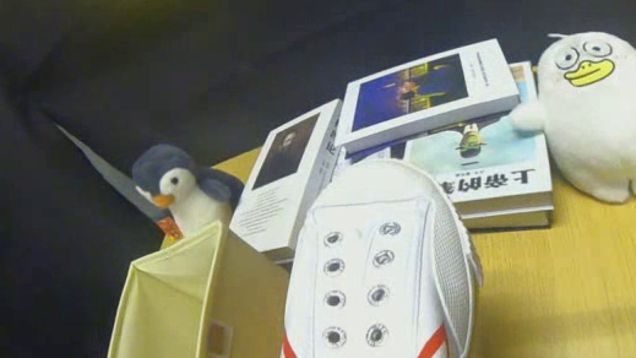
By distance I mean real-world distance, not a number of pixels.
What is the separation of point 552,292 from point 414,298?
287mm

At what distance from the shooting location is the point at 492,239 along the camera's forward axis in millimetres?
417

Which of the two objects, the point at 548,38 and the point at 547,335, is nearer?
the point at 547,335

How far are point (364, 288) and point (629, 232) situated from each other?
1.139 feet

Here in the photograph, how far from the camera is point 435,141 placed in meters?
0.480

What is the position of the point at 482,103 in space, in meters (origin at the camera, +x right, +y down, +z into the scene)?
(0.187, -0.109, 0.445)

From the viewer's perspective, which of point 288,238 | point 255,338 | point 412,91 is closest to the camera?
point 255,338

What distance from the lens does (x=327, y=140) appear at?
1.961 feet

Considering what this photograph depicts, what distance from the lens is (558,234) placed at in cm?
37.1

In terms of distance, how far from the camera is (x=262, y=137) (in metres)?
0.998

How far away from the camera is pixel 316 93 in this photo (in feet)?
2.840

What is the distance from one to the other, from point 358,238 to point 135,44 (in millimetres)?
916

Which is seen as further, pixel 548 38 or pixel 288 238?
pixel 548 38

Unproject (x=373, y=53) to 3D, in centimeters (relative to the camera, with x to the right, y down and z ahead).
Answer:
(9.2, -28.6, 75.9)

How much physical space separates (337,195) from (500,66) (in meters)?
0.414

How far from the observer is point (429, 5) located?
64.3cm

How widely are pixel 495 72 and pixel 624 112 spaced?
0.210m

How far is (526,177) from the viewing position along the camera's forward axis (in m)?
0.363

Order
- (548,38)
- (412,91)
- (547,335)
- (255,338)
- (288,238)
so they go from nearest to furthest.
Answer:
(547,335)
(255,338)
(288,238)
(412,91)
(548,38)

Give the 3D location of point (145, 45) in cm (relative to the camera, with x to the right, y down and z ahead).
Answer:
(-42.3, -36.6, 83.7)

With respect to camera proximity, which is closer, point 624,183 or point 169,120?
point 624,183

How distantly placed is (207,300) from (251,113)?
0.667 m

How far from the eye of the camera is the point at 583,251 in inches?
13.33
